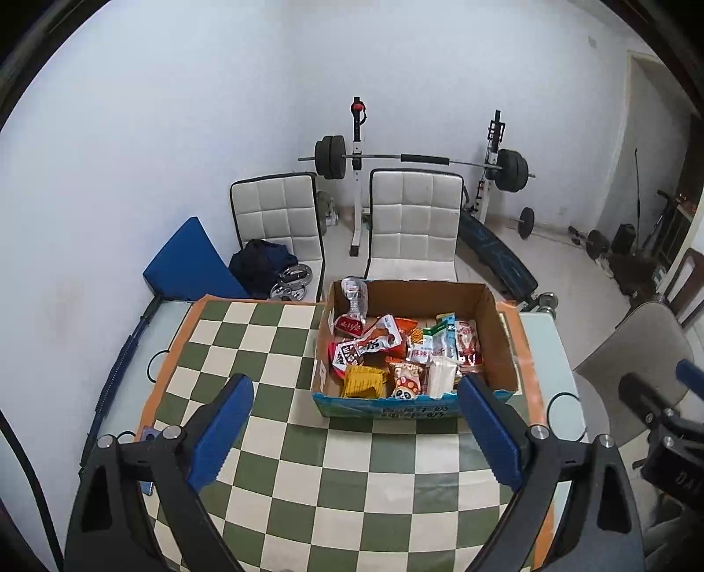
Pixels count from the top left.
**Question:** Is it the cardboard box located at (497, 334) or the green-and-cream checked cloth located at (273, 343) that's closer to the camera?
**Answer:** The cardboard box is closer.

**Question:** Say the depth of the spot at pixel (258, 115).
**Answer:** Looks like 1.23 m.

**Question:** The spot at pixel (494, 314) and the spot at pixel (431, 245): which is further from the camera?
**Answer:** The spot at pixel (431, 245) is further away.

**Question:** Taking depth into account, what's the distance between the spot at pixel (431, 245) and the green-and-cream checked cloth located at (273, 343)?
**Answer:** Around 0.89 m.

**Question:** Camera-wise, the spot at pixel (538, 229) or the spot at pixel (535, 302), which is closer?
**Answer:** The spot at pixel (535, 302) is closest.

